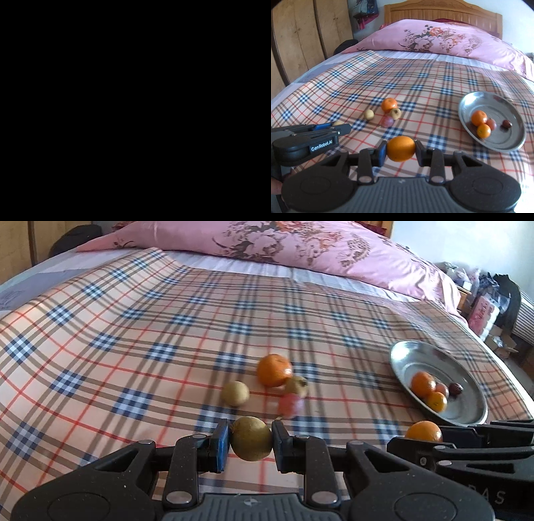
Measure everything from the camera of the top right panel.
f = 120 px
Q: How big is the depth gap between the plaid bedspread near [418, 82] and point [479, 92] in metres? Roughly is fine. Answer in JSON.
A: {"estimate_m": 0.12}
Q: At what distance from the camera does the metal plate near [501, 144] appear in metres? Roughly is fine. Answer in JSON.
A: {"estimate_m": 0.21}
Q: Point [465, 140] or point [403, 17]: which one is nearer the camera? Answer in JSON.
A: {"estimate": "point [465, 140]"}
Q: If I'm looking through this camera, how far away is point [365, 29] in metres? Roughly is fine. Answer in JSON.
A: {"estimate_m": 1.92}
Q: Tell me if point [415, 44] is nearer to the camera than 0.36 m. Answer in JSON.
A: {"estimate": false}
